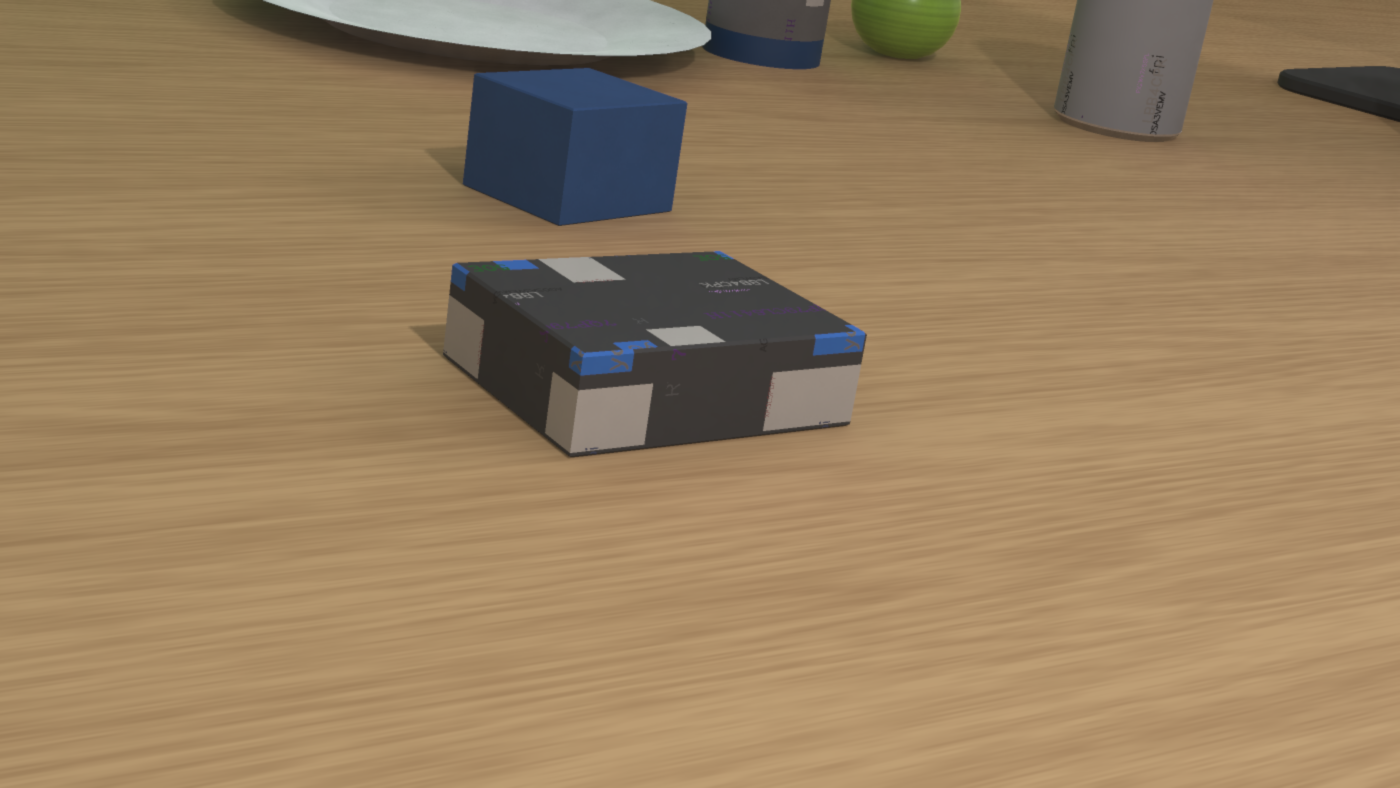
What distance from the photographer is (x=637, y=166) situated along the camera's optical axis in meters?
0.641

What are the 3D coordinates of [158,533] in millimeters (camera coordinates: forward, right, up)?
(371, -110, -28)

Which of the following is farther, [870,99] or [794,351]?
[870,99]

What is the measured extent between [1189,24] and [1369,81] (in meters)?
0.336

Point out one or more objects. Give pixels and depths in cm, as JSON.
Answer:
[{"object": "block", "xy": [573, 144], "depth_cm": 61.4}]

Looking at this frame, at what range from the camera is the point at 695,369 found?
0.448 meters

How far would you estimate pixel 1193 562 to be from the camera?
0.435 meters

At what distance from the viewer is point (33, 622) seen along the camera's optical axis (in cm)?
33.1

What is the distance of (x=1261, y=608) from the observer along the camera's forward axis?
16.37 inches

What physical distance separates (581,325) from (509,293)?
26mm

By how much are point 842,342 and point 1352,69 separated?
0.873 metres

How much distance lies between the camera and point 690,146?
0.765m

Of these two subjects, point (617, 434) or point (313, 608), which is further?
point (617, 434)

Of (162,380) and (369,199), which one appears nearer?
(162,380)

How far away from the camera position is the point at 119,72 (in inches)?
29.07

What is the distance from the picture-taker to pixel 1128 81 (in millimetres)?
909

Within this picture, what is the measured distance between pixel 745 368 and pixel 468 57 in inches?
17.70

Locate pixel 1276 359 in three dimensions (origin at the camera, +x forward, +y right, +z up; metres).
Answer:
(0.602, 0.189, 0.011)
